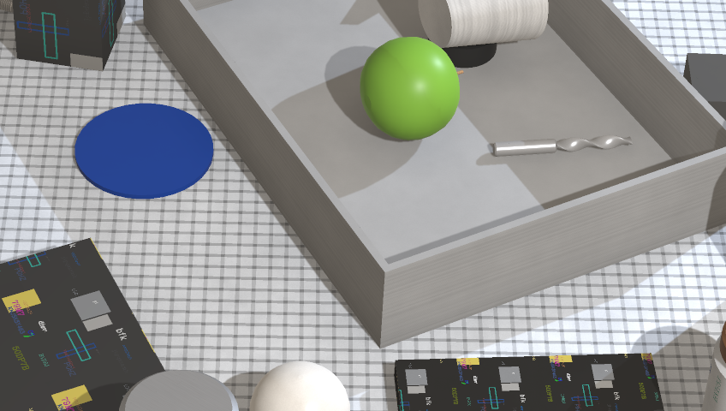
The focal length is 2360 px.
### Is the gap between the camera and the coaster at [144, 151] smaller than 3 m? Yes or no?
yes

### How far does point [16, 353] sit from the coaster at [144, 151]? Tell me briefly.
About 0.26 m, straight-line.

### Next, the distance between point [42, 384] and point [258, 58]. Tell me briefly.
About 0.42 m apart.

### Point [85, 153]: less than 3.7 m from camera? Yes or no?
yes

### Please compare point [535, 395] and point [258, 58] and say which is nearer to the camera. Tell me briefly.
Point [535, 395], I think.

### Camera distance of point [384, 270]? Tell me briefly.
I'd estimate 1.60 m.

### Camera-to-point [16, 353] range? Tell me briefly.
It's about 1.57 m away.

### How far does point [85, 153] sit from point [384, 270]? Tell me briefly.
roughly 0.30 m

